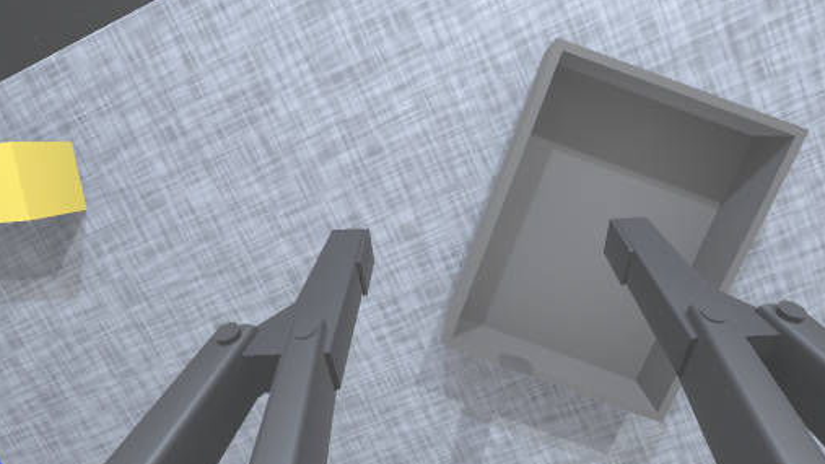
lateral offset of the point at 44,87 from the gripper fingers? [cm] 19.5 cm left.
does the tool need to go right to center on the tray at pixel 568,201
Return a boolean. True
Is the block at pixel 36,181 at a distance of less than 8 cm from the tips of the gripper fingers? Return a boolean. False
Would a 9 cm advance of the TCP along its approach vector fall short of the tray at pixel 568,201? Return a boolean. False
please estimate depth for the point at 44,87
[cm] 18.8 cm.
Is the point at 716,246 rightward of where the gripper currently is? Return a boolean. True
